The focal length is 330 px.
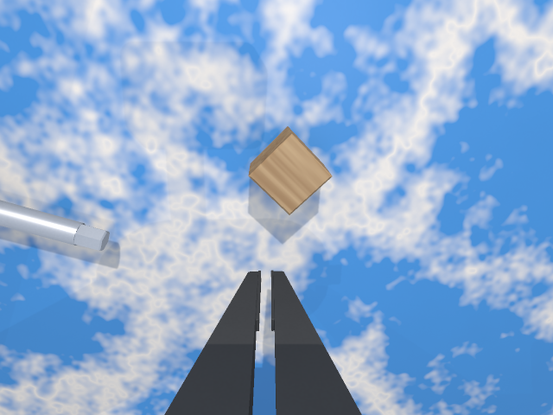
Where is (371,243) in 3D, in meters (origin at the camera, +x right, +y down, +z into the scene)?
(0.044, 0.017, 0.154)

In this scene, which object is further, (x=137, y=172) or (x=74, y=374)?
(x=74, y=374)

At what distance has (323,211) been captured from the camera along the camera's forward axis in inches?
5.81

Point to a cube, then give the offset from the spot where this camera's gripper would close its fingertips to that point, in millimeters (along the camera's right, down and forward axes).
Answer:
(289, 171), offset (9, -40, -16)

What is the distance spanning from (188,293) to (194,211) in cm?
4.3

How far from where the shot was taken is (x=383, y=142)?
0.138 metres

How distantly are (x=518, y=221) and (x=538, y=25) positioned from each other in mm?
81

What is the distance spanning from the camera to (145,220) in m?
0.146

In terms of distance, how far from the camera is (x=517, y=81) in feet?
0.431

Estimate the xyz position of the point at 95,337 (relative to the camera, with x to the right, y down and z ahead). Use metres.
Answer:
(-0.090, 0.065, 0.167)

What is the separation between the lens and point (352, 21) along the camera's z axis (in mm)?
122

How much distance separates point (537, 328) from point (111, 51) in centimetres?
23.7

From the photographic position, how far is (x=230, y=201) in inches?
5.68

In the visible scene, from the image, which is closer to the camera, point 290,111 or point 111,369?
point 290,111

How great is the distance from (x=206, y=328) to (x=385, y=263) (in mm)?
93

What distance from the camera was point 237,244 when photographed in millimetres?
152

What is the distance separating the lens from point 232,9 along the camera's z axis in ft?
0.390

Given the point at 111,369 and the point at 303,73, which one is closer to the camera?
the point at 303,73
